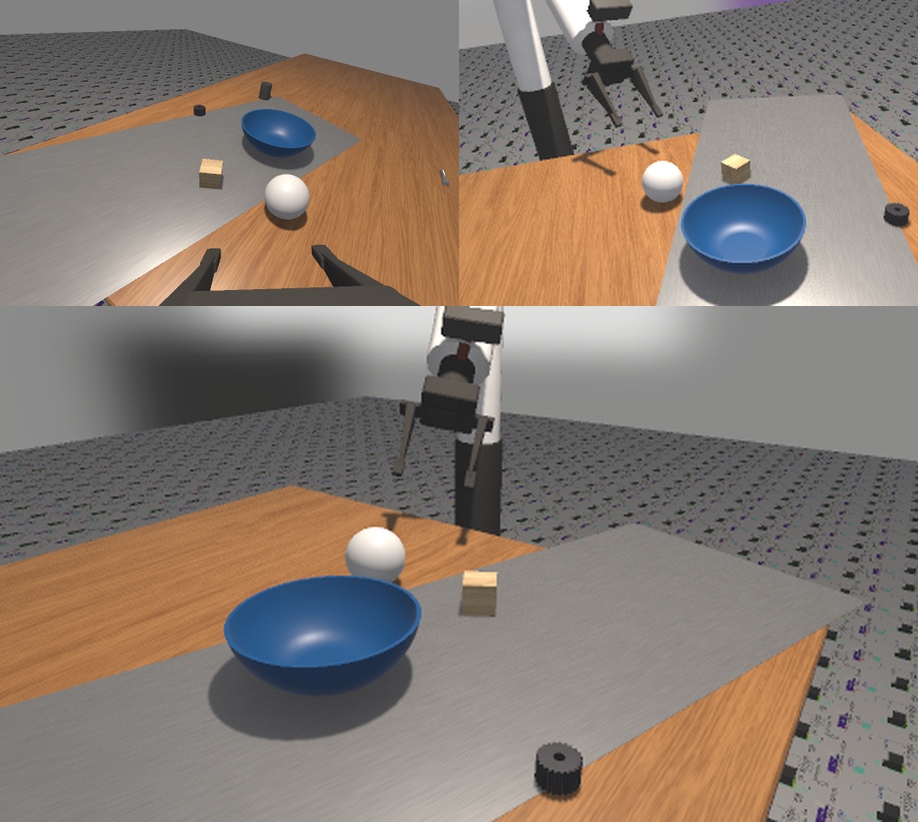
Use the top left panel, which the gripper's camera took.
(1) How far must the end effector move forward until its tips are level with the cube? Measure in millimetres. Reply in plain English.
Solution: Along the tool axis, the cube sits beyond the tool tip by 123mm.
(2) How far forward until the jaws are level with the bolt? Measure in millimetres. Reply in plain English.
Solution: Depth-wise, along the approach, the bolt lies in front of the fingers by 237mm.
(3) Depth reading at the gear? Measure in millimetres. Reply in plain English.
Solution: In this image, the depth of the gear is roughly 447mm.
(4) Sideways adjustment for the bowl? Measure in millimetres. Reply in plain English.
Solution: The left-right offset of the bowl with respect to the end effector is 47mm right.
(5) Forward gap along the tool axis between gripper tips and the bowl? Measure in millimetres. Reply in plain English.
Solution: To be level with the bowl, the gripper must still advance 273mm.
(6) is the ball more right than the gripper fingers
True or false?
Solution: true
